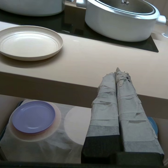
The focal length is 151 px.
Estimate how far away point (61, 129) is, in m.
0.734
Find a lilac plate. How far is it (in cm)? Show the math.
Location: (33, 116)
Edges: (12, 117), (54, 117)
Size in pixels = 54 - 12 = 42 px
Physical size ≈ 19.2 cm
Distance = focal length · physical size / size in pixels = 151 · 19.2 / 42 = 69.0 cm
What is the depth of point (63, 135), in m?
0.719
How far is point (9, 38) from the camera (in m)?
0.479
